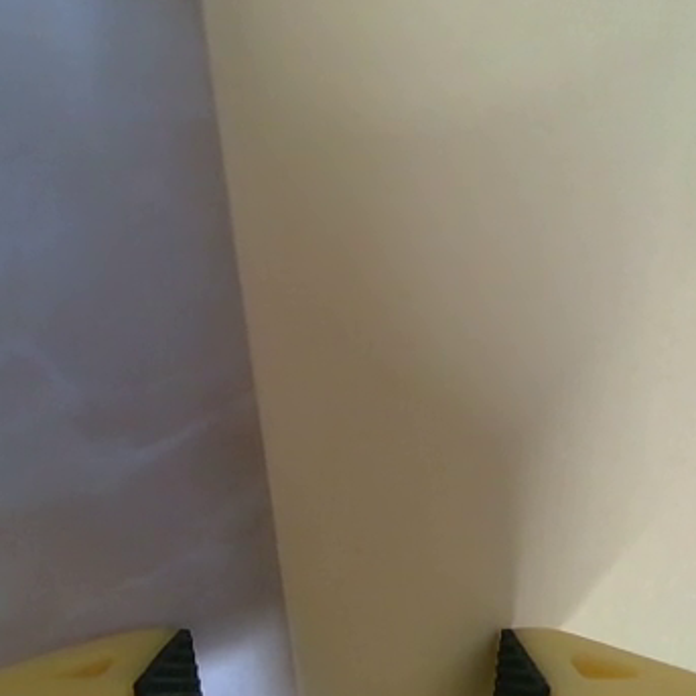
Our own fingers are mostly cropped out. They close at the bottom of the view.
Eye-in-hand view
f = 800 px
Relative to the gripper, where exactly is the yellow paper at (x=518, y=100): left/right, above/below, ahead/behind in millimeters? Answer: right: 20 mm; up: 60 mm; forward: 28 mm
